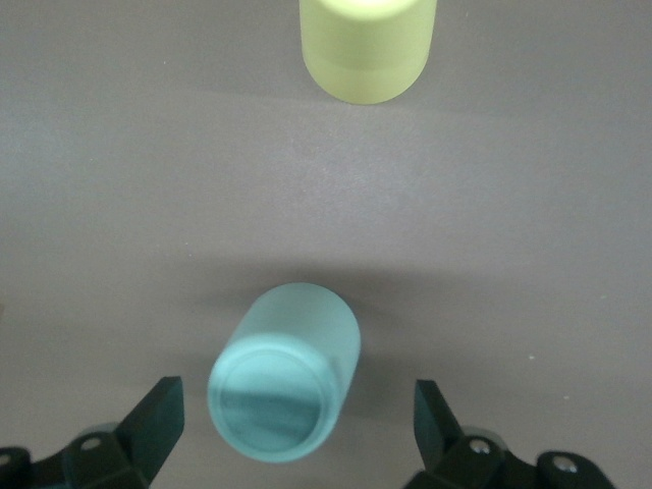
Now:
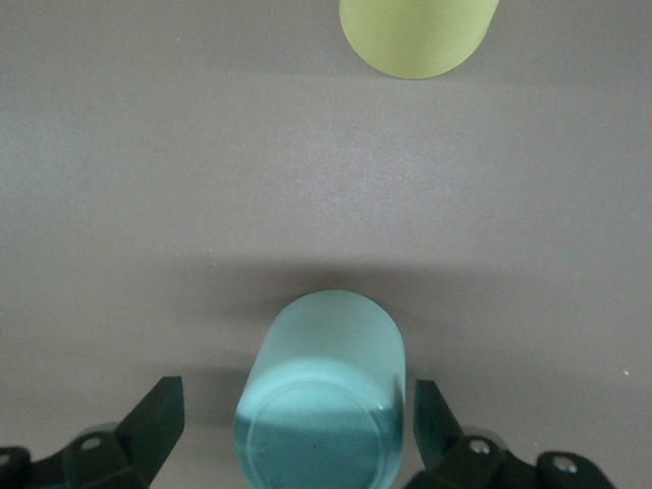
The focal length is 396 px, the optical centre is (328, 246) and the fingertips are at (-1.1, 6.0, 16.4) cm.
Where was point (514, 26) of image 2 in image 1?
[447, 64]
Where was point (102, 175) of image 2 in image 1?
[96, 176]
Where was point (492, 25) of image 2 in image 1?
[428, 62]
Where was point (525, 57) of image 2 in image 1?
[455, 90]
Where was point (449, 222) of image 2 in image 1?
[388, 226]
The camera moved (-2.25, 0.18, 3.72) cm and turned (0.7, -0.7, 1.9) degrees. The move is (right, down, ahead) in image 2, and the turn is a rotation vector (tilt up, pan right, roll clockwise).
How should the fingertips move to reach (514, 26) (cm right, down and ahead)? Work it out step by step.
Same point in image 1: (447, 64)
Lens distortion: small
With the camera's turn undone = (447, 64) rotated by (-0.7, 0.7, -1.9) degrees = (446, 65)
Shift in x = 446 − 514 = -68 px
Pixels from centre = 446 − 328 = 118 px
Depth = (focal length × move right − pixels from centre × move ahead) ÷ shift = (396 × (-2.25) − 118 × 3.72) ÷ (-68) = (-891 − 438.96) ÷ (-68) = -1329.96 ÷ (-68) = 19.6 cm
Right of the camera ≈ 9.4 cm
Down from the camera ≈ -11.0 cm
From the fingertips = (right, down, depth) − fingertips = (9.4, -11.0, 19.6) − (-1.1, 6.0, 16.4) = (10.5, -17.0, 3.2) cm
Between the fingers? no
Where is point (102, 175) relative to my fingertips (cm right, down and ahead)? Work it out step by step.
Same point in image 1: (96, 176)
Lens distortion: small
With the camera's turn undone = (96, 176) rotated by (-0.7, 0.7, -1.9) degrees = (101, 189)
Shift in y = 189 − 175 = 14 px
Pixels from centre = 189 − 246 = -57 px
Depth = (focal length × move down − pixels from centre × move ahead) ÷ shift = (396 × 0.18 − (-57) × 3.72) ÷ 14 = (71.28 − (-212.04)) ÷ 14 = 283.32 ÷ 14 = 20.2 cm
Right of the camera ≈ -11.7 cm
Down from the camera ≈ -3.6 cm
From the fingertips = (right, down, depth) − fingertips = (-11.7, -3.6, 20.2) − (-1.1, 6.0, 16.4) = (-10.6, -9.6, 3.8) cm
Between the fingers? no
